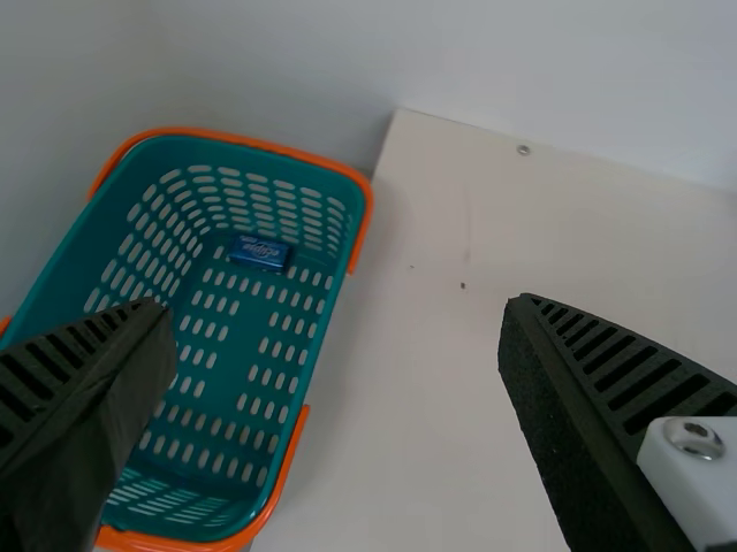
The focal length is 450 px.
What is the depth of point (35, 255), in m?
0.527
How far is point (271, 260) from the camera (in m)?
0.622
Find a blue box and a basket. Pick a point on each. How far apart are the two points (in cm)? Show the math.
Blue box: pixel (260, 253), depth ≈ 62.6 cm
Basket: pixel (76, 277), depth ≈ 42.3 cm
Offset across the image ≈ 13.1 cm
Depth offset = 62.6 - 42.3 = 20.3 cm
Straight-line distance = √(offset across the image² + depth offset²) = √(13.1² + 20.3²) = 24.2 cm
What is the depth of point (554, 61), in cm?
47.8
